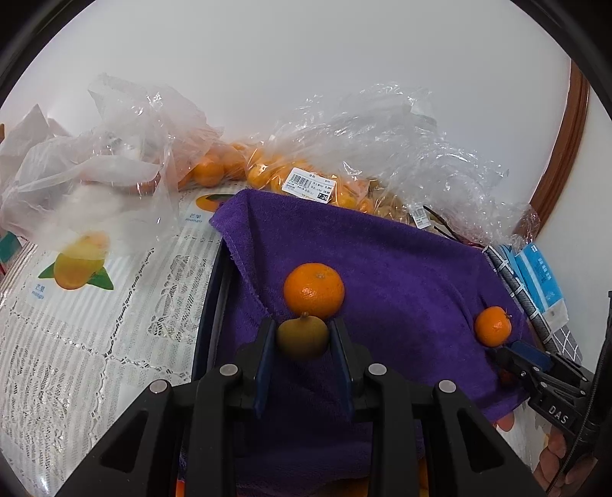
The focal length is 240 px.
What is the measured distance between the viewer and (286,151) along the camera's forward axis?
0.918ft

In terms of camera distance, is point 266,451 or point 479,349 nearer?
point 266,451

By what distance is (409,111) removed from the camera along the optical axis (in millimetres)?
282

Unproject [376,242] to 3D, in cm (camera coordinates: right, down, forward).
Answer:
(7.8, -2.4, 23.4)

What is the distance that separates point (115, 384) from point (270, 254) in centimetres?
15.0

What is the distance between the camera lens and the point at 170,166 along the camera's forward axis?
0.425 feet

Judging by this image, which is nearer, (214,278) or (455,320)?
(214,278)

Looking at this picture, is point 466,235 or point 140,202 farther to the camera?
point 466,235

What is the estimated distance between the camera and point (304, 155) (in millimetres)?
286

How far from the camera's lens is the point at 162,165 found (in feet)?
0.413

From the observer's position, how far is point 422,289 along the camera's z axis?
0.216m

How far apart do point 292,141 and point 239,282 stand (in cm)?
22.7

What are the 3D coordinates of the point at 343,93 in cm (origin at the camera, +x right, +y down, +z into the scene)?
(6.3, -25.3, 27.2)

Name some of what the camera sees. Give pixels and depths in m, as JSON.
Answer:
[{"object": "purple towel", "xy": [402, 268], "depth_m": 0.233}, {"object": "small olive-brown fruit", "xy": [302, 337], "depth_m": 0.108}]

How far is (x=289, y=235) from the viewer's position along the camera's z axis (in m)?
0.206

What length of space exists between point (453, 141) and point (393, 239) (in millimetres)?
282

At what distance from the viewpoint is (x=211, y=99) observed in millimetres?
263

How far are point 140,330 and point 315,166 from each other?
260mm
